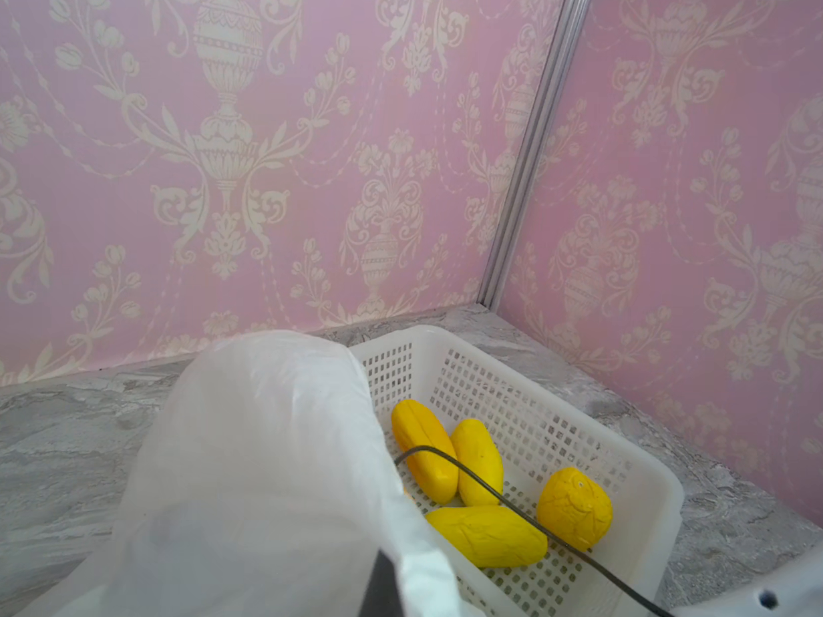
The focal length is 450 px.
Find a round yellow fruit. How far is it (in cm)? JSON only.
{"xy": [572, 511], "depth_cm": 44.9}
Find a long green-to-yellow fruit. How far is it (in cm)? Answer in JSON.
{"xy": [492, 536], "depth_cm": 42.1}
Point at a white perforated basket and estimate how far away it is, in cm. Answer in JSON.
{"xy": [564, 611], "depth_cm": 42.0}
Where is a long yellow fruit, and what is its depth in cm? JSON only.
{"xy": [417, 427], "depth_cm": 52.3}
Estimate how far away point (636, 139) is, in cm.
78.7
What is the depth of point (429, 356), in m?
0.622
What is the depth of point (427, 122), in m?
0.761
